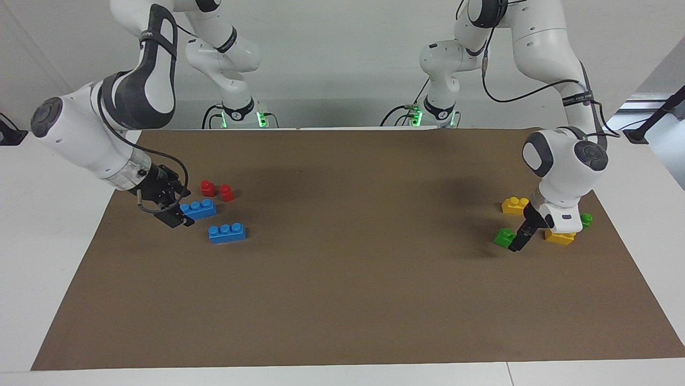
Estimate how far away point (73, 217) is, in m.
1.00
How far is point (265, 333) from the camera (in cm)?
82.4
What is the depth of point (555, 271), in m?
0.93
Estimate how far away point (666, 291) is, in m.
0.91
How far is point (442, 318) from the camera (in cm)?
85.2
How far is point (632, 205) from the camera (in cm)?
107.6
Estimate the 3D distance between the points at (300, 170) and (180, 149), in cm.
44.4
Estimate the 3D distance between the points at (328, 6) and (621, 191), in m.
1.36
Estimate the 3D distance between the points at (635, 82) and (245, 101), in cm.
219.0
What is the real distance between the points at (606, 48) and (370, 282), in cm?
185.0
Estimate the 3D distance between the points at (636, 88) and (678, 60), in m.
0.26
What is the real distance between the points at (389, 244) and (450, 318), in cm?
25.1
